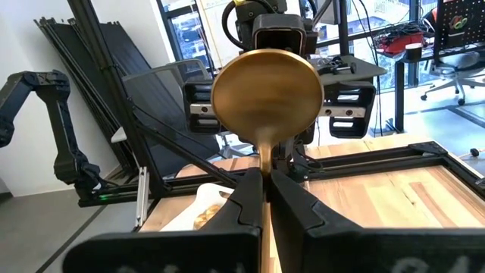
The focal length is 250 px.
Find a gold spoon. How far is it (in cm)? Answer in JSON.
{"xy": [265, 91], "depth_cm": 10.9}
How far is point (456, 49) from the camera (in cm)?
177.1
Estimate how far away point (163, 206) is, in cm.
66.8
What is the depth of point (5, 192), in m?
3.060
